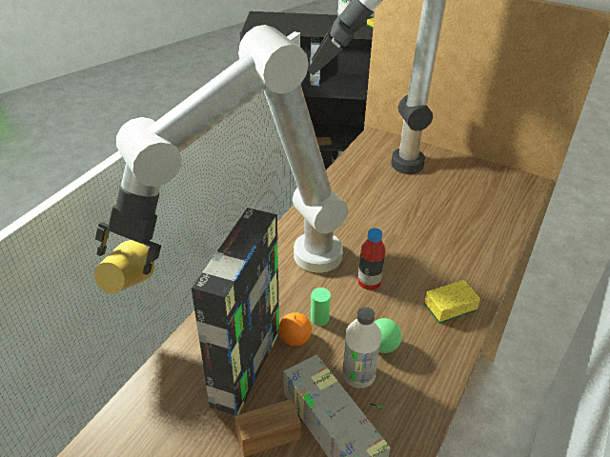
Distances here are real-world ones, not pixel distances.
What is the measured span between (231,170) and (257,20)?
103.1cm

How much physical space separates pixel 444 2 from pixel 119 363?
3.869 ft

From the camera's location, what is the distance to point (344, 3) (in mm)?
2303

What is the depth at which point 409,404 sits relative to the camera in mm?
1097

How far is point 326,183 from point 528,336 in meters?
1.385

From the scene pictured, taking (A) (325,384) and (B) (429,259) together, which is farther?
(B) (429,259)

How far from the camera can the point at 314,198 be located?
123.1cm

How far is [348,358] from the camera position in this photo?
3.558 ft

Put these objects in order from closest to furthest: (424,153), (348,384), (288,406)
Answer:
1. (288,406)
2. (348,384)
3. (424,153)

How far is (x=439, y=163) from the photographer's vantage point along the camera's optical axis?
169.4 centimetres

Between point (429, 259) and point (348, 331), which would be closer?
point (348, 331)

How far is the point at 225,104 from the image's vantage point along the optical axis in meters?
1.002

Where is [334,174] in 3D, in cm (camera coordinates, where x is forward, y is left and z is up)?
(164.4, -7.9, 14.7)

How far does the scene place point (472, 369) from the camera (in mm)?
1157

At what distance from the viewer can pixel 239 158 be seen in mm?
1727

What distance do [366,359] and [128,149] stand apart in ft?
1.793

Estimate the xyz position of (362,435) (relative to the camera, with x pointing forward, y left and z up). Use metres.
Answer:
(0.970, -0.093, -0.334)

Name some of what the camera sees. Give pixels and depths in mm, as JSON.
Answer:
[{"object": "ball", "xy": [389, 335], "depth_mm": 1142}, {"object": "cylinder", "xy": [320, 307], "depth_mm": 1198}, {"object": "sponge", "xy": [452, 301], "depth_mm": 1239}, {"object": "bottle", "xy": [372, 260], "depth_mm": 1257}]
